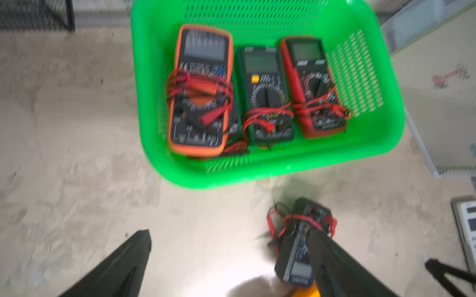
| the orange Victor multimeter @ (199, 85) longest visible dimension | 168 millimetres |
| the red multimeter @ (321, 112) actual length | 185 millimetres |
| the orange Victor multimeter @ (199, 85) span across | 83 millimetres |
